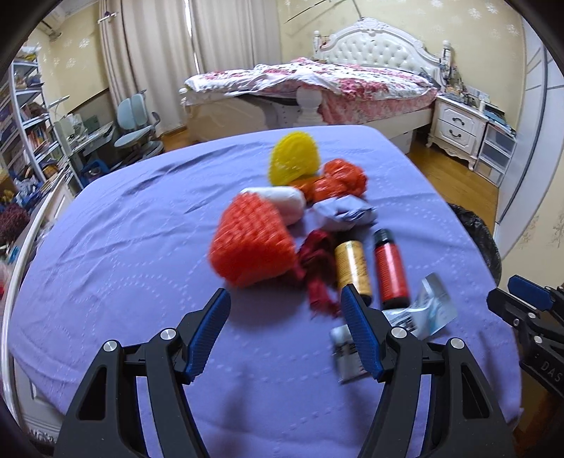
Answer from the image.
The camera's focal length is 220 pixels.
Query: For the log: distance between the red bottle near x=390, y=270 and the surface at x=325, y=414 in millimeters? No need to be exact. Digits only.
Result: 113
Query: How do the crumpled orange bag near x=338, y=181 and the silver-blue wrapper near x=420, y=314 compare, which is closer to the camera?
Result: silver-blue wrapper
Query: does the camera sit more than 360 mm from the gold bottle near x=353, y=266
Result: no
